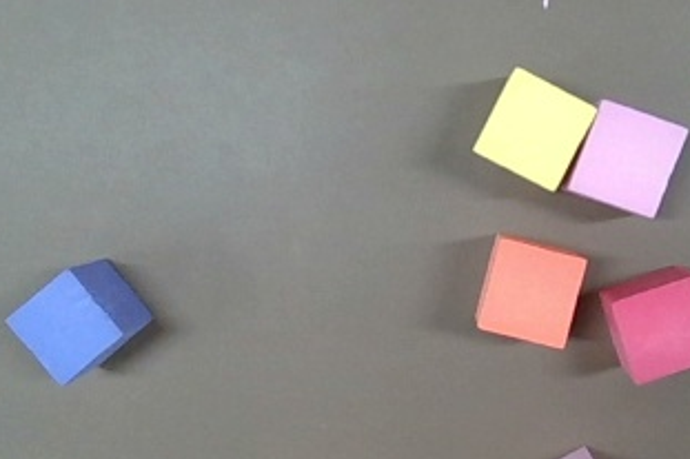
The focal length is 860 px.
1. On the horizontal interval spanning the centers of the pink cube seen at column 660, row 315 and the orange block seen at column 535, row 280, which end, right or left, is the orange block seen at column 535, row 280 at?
left
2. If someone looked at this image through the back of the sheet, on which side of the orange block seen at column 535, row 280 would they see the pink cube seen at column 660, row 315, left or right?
left
